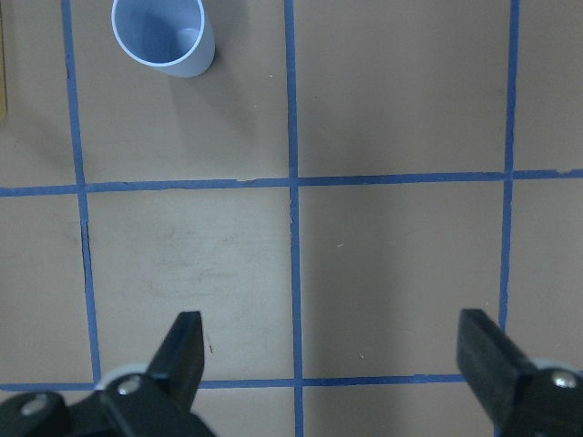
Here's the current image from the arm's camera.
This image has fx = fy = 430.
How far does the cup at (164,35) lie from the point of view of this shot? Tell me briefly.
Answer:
44.5 cm or so.
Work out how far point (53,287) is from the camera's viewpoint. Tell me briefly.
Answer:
49.3 cm from the camera.
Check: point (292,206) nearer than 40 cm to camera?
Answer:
no
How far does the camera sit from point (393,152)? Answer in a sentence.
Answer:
I'd say 47.2 cm.
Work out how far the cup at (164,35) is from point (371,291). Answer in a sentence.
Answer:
It's about 35.9 cm.
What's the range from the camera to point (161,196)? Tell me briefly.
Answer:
Roughly 47.9 cm.
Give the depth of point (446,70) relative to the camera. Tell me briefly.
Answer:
Roughly 46.1 cm.
